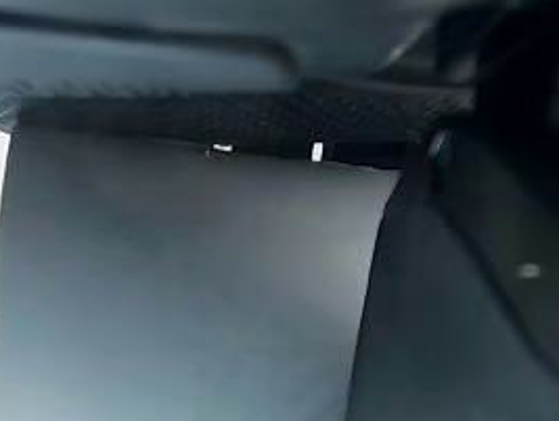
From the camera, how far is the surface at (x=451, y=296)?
It's roughly 0.058m from the lens.

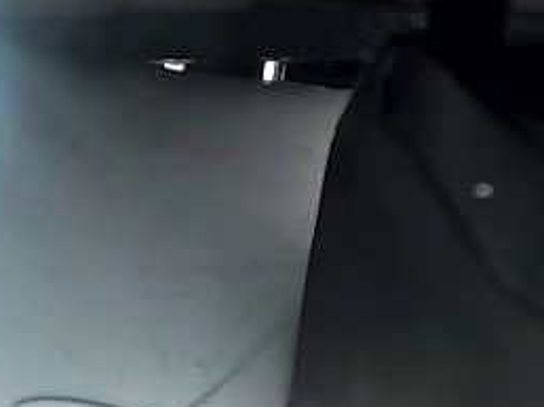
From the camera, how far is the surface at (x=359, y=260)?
It's roughly 0.066m from the lens.

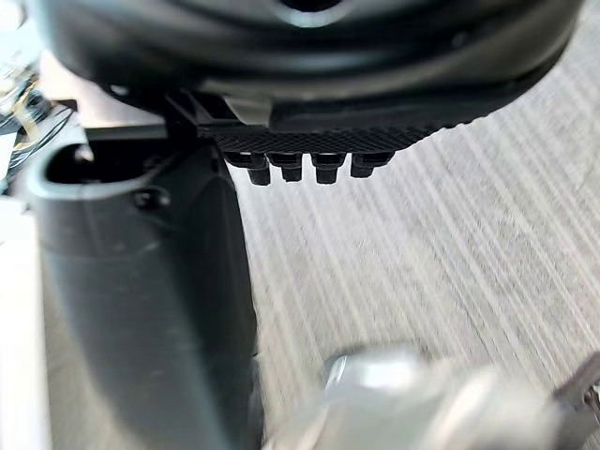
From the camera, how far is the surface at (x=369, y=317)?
It's roughly 0.654m from the lens.

